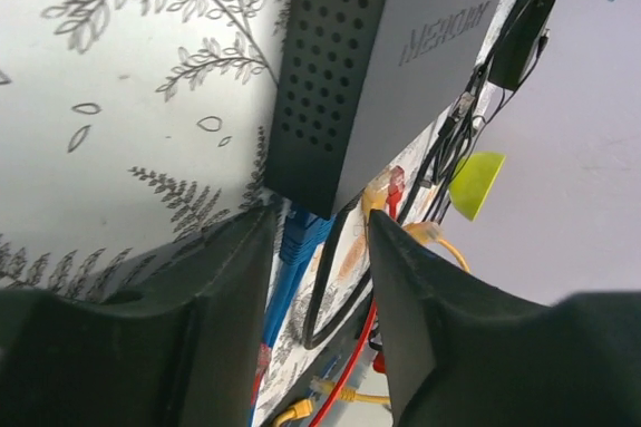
**Question:** Which word wrongly describes where the red plug at [396, 187] is relative to the black adapter at [523, 45], right or left?
**Answer:** Right.

**Question:** Would `dist(the red plug at [396, 187]) < dist(the black adapter at [523, 45])` evaluate to true, with dist measured from the camera?
**Answer:** Yes.

**Question:** If the red plug at [396, 187] is towed to the left on screen, is it being pulled toward the black adapter at [523, 45]?
**Answer:** No.

**Question:** If you set aside whichever of the black adapter at [523, 45] and the red plug at [396, 187] is farther from the camera, is the black adapter at [523, 45] what remains?
**Answer:** No.

